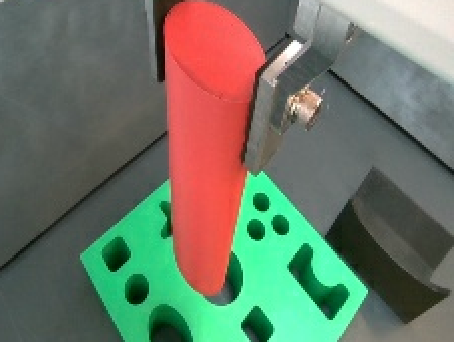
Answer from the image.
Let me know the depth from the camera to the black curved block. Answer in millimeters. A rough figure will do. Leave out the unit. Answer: 431
